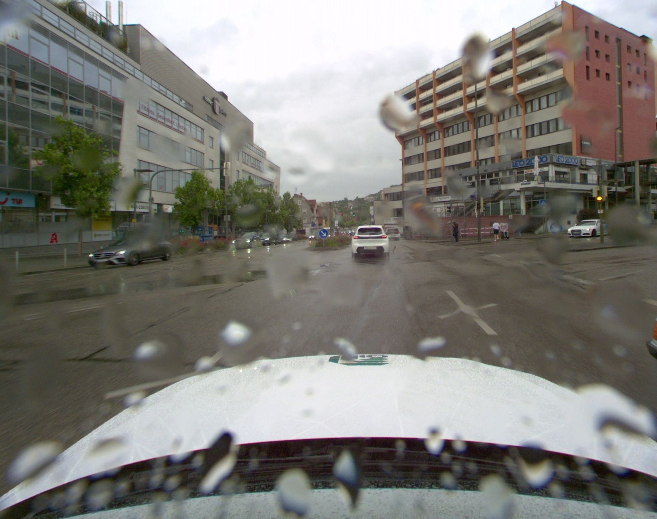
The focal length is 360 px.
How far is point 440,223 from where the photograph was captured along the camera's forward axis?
46960 mm

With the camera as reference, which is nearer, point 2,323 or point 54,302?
point 2,323

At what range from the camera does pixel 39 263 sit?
837 inches

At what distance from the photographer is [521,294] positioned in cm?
707

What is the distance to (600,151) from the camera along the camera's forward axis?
154 feet

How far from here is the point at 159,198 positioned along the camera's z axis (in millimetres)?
42159

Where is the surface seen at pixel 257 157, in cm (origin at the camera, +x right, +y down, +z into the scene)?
(-1525, -2214, 7818)

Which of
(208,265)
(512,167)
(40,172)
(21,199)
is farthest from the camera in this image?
(512,167)

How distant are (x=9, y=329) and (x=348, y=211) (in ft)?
58.6

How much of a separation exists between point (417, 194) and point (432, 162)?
25.1 feet

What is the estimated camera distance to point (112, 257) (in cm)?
1733

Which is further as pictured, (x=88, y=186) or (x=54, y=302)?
(x=88, y=186)

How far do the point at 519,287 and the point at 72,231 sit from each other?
118ft

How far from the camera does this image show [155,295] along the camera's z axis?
8.84 m

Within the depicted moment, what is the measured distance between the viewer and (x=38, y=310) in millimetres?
7556

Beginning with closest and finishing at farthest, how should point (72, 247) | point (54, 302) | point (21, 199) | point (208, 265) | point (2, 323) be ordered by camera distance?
point (2, 323), point (54, 302), point (208, 265), point (21, 199), point (72, 247)

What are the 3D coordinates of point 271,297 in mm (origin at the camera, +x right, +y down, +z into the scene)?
(-1152, 739, 7723)

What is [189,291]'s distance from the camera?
9.07m

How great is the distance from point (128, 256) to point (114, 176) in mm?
14865

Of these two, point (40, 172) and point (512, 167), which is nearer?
point (40, 172)

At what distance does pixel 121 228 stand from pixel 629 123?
70.6m

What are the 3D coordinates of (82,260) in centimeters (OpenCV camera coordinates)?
(-1454, -3, 2275)

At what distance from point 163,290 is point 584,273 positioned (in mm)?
11025
